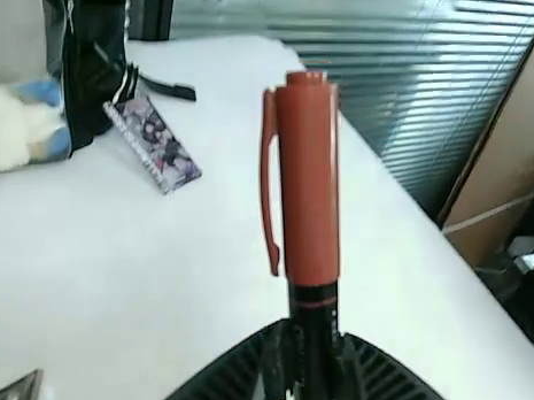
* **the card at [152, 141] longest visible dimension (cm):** 10.0
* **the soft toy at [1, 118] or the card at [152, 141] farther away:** card
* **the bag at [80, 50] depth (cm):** 44.9
